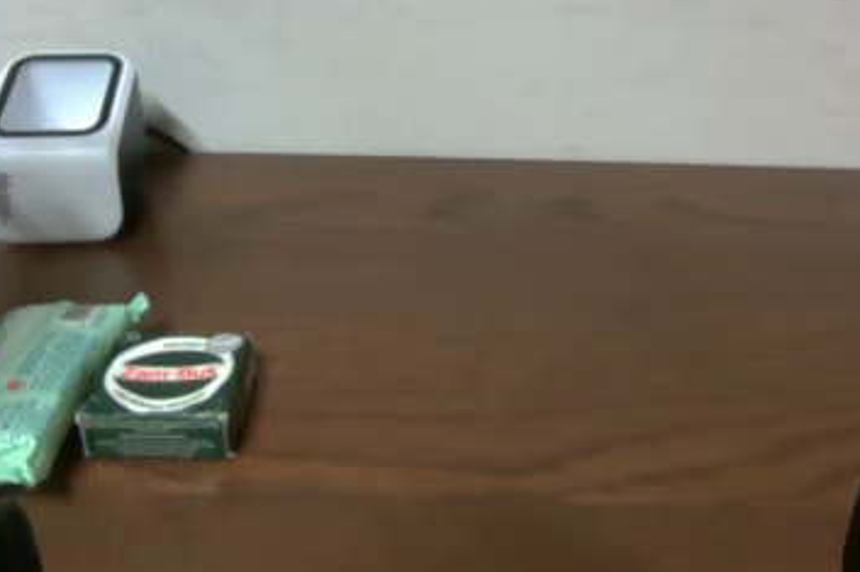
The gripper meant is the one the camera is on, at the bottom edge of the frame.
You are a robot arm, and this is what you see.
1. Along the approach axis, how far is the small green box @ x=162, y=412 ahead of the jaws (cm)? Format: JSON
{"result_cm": 19.8}
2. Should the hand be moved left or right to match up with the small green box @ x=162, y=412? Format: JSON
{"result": "left"}
